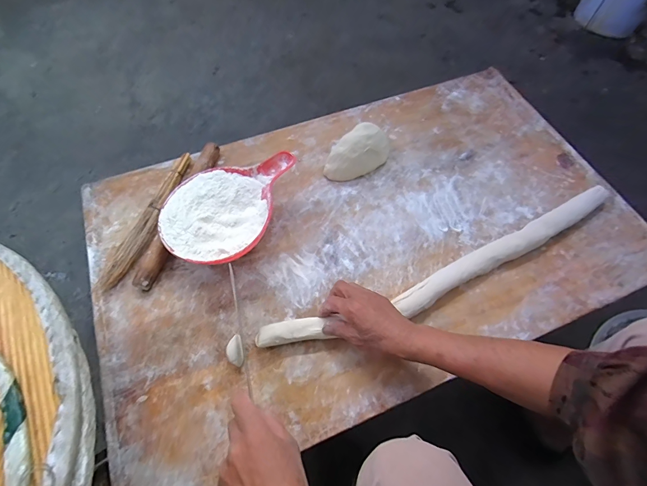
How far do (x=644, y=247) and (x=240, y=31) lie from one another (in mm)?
1711

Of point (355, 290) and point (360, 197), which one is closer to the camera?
point (355, 290)

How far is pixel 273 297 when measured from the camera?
516 millimetres

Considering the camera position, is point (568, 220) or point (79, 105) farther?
point (79, 105)

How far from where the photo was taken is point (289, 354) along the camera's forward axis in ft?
1.559

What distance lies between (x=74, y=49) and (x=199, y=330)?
1.470 m

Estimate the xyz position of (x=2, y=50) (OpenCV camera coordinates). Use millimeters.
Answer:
(-1354, -812, 1419)

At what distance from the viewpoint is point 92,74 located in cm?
126.7

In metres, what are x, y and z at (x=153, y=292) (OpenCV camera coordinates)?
(-0.262, 0.076, 0.517)

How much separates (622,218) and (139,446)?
31.80 inches

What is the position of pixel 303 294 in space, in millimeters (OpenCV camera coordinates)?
(-31, 79, 516)

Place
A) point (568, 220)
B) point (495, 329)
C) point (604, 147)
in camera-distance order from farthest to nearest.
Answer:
1. point (604, 147)
2. point (568, 220)
3. point (495, 329)

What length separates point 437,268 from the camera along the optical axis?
1.750 ft

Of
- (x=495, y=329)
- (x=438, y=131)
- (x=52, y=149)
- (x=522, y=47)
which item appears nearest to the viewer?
(x=495, y=329)

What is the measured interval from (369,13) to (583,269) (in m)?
1.369

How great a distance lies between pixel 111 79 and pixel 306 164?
1065 mm

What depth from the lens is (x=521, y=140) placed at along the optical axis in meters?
0.654

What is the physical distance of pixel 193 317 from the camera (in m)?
0.501

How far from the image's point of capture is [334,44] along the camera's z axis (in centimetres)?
132.2

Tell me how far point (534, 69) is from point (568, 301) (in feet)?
3.825

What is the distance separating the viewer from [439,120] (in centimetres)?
68.1

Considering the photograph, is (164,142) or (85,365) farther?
(164,142)

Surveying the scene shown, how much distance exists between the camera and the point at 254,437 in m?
0.326
